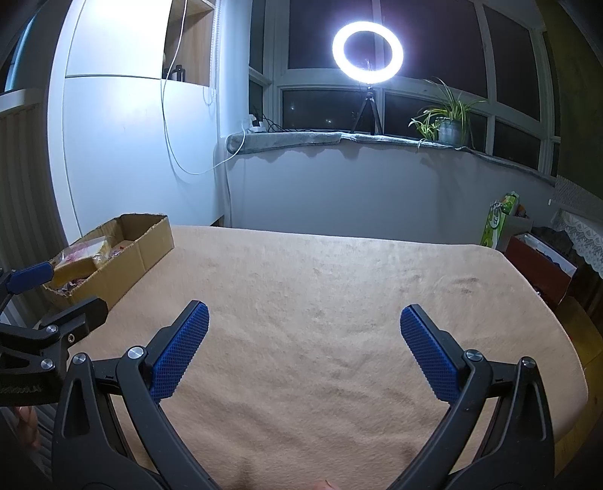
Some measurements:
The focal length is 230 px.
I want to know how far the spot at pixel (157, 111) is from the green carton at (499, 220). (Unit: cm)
about 121.0 cm

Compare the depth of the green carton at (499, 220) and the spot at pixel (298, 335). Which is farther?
the green carton at (499, 220)

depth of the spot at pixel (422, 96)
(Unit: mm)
about 1182 mm

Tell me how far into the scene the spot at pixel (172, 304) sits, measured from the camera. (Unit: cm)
about 26.5 cm

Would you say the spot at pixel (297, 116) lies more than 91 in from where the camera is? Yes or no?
no

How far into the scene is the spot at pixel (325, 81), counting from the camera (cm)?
about 127.6 cm

